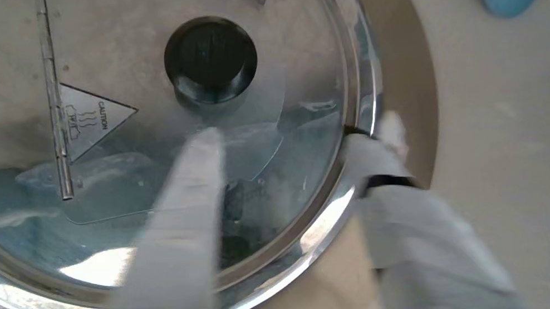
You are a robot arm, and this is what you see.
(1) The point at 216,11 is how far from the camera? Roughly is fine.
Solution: 20 centimetres.
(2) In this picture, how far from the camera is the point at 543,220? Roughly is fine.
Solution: 20 centimetres.
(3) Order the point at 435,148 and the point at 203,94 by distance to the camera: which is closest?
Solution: The point at 203,94.
